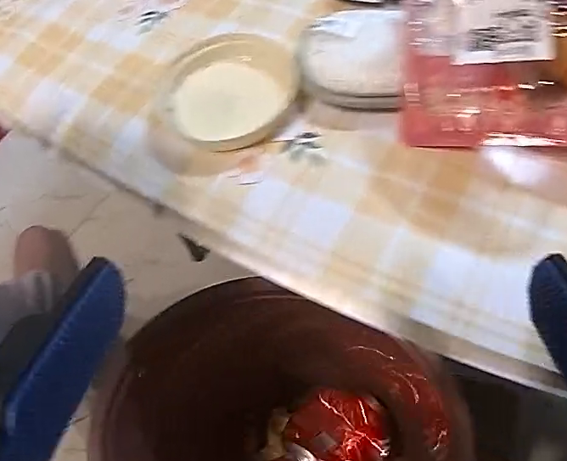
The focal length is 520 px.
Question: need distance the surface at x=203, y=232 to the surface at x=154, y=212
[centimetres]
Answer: 3.9 cm

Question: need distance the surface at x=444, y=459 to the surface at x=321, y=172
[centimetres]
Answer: 21.6 cm

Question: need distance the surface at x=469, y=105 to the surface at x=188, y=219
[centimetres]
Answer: 16.4 cm

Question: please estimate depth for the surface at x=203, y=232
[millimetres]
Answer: 286 mm

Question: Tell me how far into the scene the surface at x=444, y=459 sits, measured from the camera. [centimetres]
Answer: 32.6 cm

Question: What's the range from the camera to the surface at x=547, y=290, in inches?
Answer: 4.0 in

